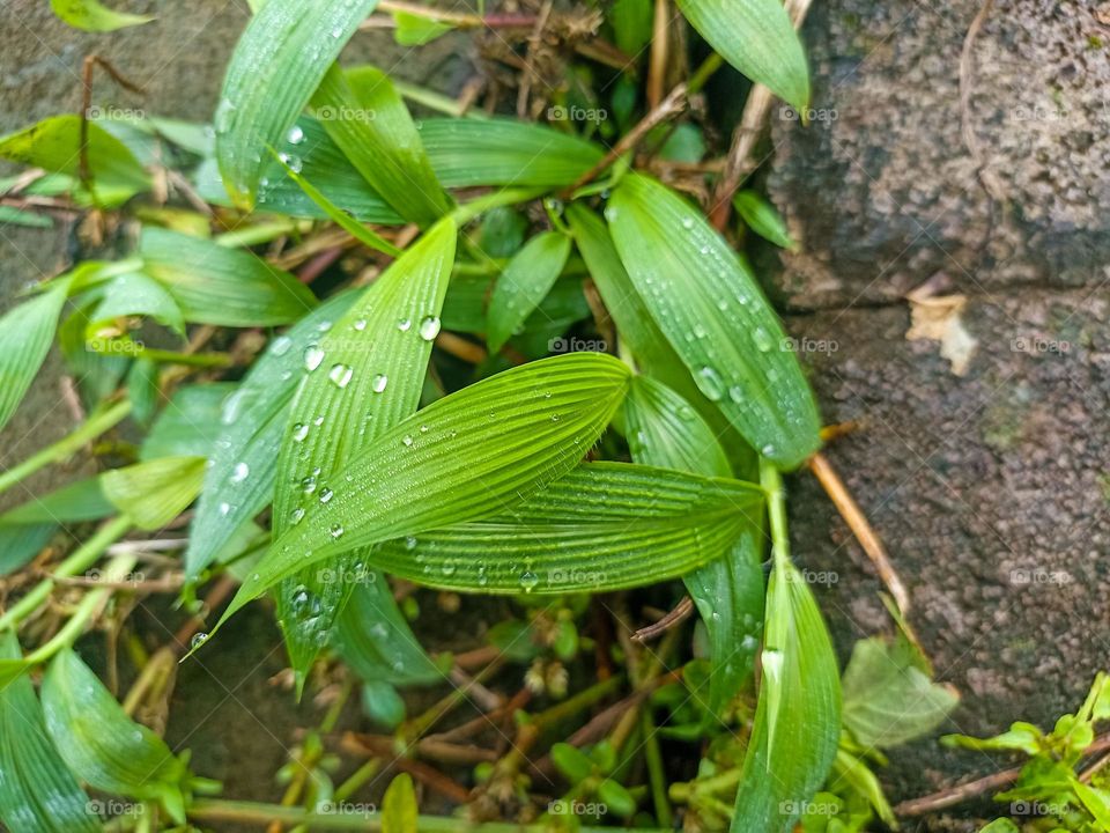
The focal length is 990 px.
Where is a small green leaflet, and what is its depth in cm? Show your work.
Pixel: (356, 413)
Edges: (294, 670), (446, 219)
Span in the image = sqrt((446 - 294)^2 + (670 - 219)^2) = 476 px
Actual span ≈ 6.2 cm
Depth = focal length * actual span / span in the image = 990 * 6.2 / 476 = 12.9 cm
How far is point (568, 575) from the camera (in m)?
0.131
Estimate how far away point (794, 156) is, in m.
0.168
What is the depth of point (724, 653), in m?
0.142
